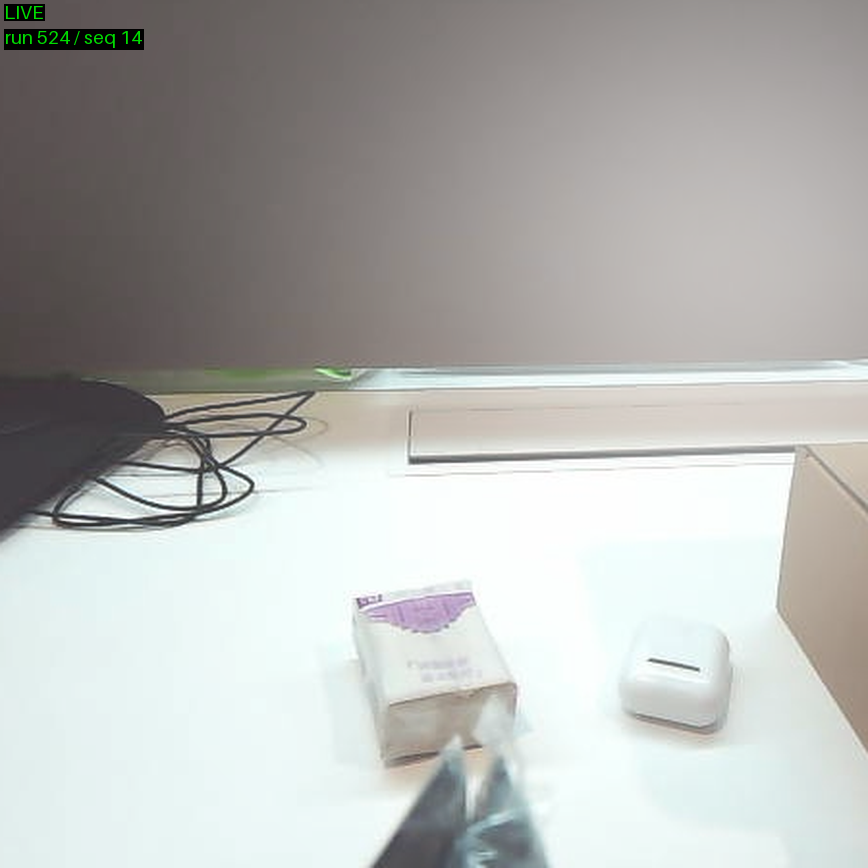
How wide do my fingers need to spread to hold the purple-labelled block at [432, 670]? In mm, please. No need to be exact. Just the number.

54

